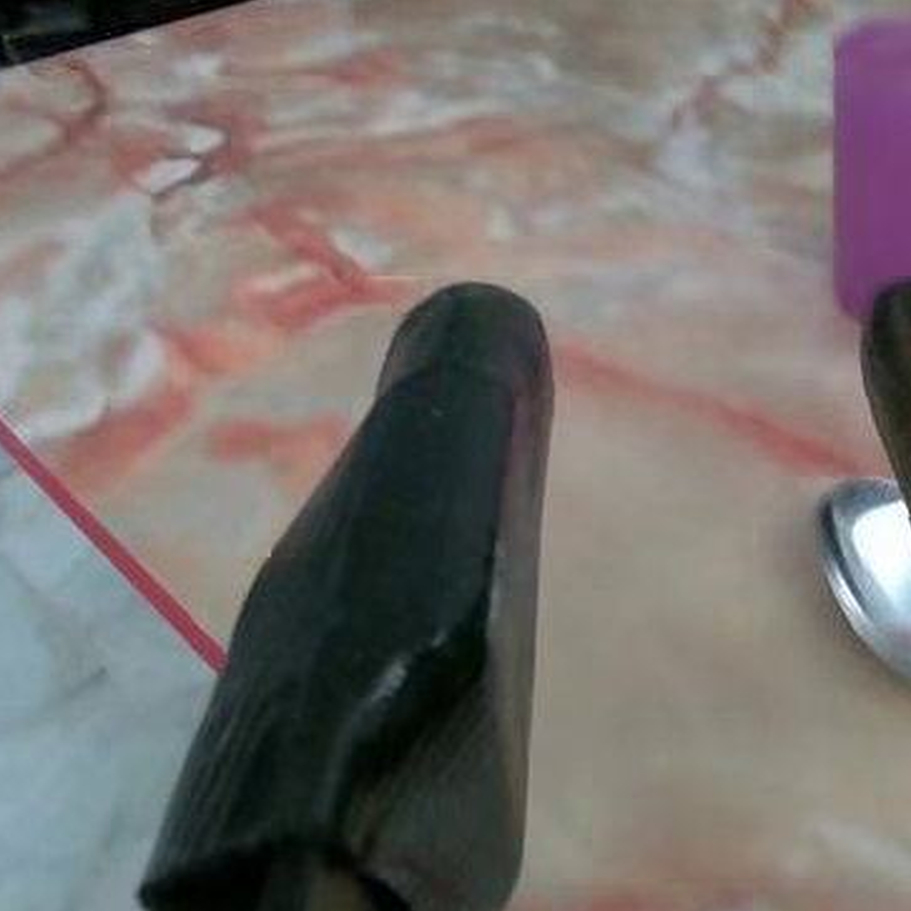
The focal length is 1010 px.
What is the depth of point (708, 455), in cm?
26.7
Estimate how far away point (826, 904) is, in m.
0.174
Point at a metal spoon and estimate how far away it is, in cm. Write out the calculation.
Position in the image: (874, 568)
Edges: (851, 483), (904, 676)
Apparent size = √((904 - 851)² + (676 - 483)²) = 200 px
True size ≈ 4.4 cm
Distance = focal length · true size / apparent size = 1010 · 4.4 / 200 = 22.2 cm
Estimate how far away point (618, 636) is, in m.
0.220
